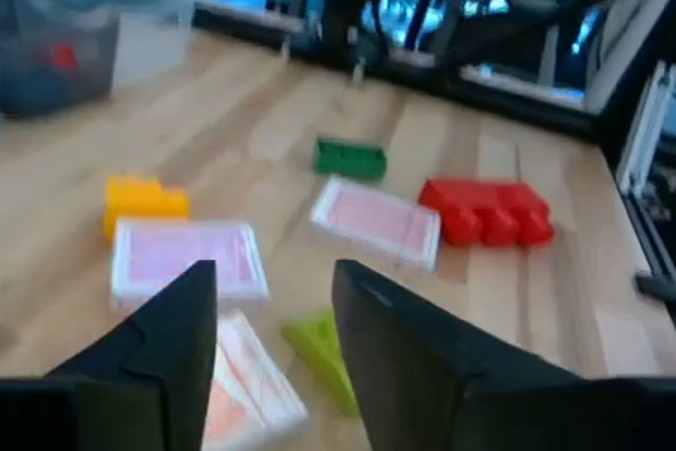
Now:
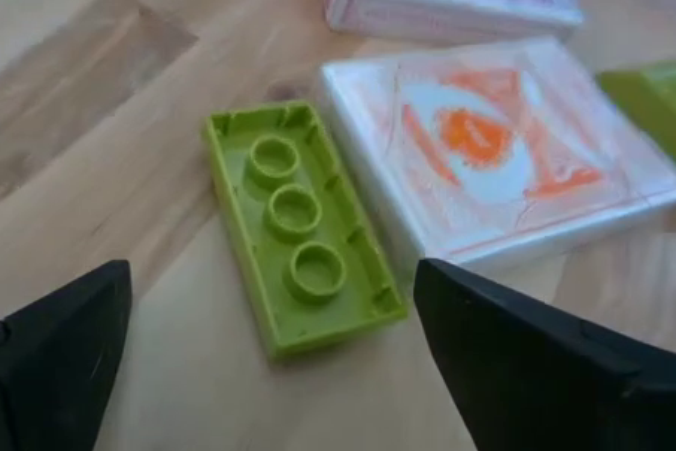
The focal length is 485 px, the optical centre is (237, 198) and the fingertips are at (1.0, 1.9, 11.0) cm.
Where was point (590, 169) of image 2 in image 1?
[241, 408]
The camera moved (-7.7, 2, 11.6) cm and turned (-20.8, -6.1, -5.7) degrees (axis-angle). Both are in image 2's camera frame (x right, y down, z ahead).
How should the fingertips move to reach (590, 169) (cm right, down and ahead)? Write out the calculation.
Same point in image 1: (241, 408)
Lens distortion: small
Corrected for the turn = (241, 408) rotated by (20.8, 6.1, 5.7) degrees = (280, 223)
Parallax in x = 280 − 590 = -310 px
Pixels from centre = 280 − 237 = 43 px
Depth = (focal length × move right − pixels from centre × move ahead) ÷ parallax = (485 × (-7.7) − 43 × 11.6) ÷ (-310) = (-3734.5 − 498.8) ÷ (-310) = -4233.3 ÷ (-310) = 13.7 cm
Right of the camera = (x − centre x) × depth ÷ focal length = (590 − 237) × 13.7 ÷ 485 = 10.0 cm
Down from the camera = (y − centre y) × depth ÷ focal length = (169 − 198) × 13.7 ÷ 485 = -0.8 cm
From the fingertips = (right, down, depth) − fingertips = (10.0, -0.8, 13.7) − (1.0, 1.9, 11.0) = (9.0, -2.7, 2.7) cm
Between the fingers? no
